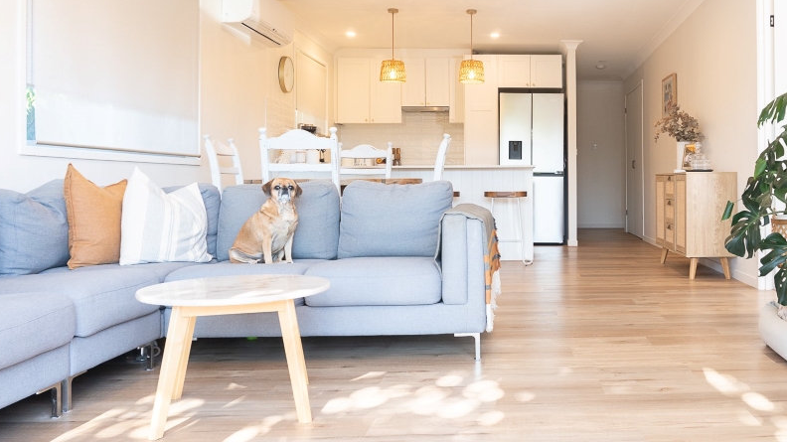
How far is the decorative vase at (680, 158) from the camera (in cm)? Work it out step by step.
Endpoints: (683, 141), (680, 172)
Real span ≈ 28.6 cm
Apparent span = √((683 - 680)² + (172 - 141)²) = 31 px
Focal length ≈ 630 px
Depth = focal length × real span / apparent span = 630 × 28.6 / 31 = 581.2 cm
